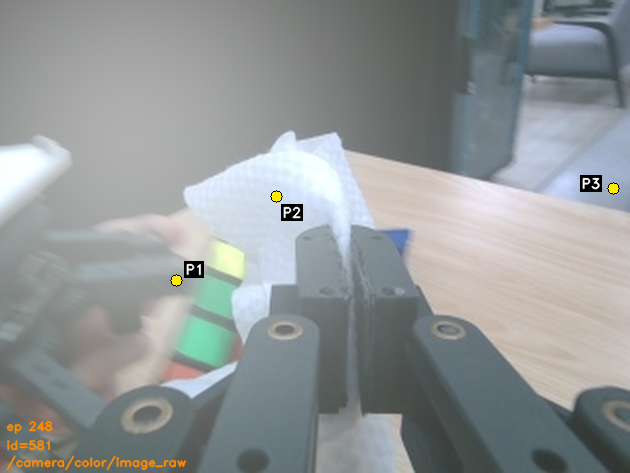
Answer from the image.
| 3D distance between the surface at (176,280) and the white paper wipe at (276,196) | 0.102 meters |
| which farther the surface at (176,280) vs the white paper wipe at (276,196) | the surface at (176,280) |
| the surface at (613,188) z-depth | 1.814 meters |
